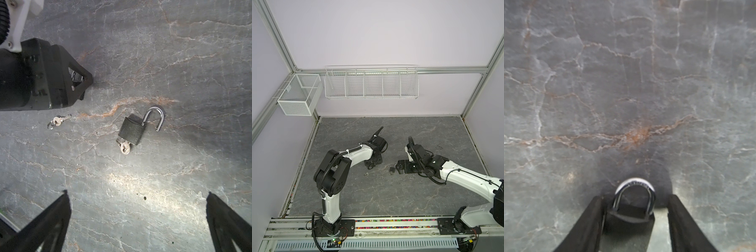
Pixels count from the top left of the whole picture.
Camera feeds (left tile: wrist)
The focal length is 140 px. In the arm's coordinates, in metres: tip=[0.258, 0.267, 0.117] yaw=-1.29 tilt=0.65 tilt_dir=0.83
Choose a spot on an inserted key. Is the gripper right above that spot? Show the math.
Inserted key: at (124, 147)
Going straight down, the gripper lands at: (165, 166)
Gap right in the image ≈ -0.058 m
Gap up in the image ≈ 0.024 m
Image right, in the arm's axes = (cos(yaw), sin(yaw)) = (cos(-1.29), sin(-1.29)) = (0.277, -0.961)
Image up, in the arm's axes = (-sin(yaw), cos(yaw)) = (0.961, 0.277)
Move = gap right × image right + gap up × image up = -0.058 × (0.277, -0.961) + 0.024 × (0.961, 0.277) = (0.007, 0.062) m
New position = tip + move = (0.258, 0.267) + (0.007, 0.062) = (0.265, 0.329) m
Length of the move = √(0.007² + 0.062²) = 0.062 m
Lined up (within 0.02 m)? 0.062 ≥ 0.02, so no
